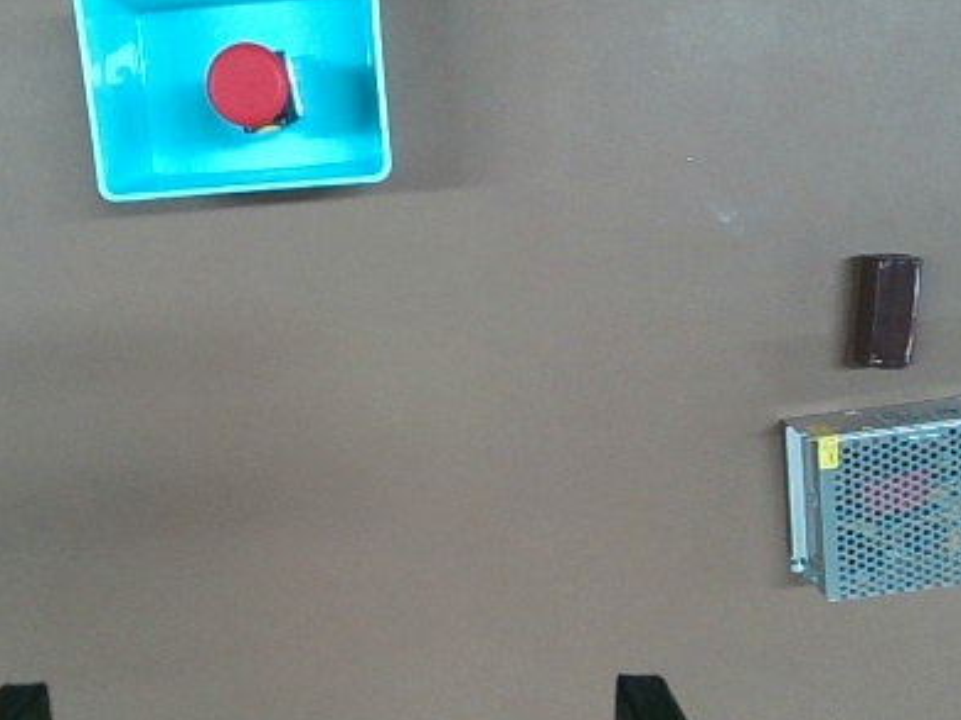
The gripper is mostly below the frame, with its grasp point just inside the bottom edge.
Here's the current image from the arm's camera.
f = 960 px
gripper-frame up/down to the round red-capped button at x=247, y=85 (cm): up 16
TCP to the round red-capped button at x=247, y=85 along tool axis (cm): 30
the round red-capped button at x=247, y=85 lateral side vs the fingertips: left
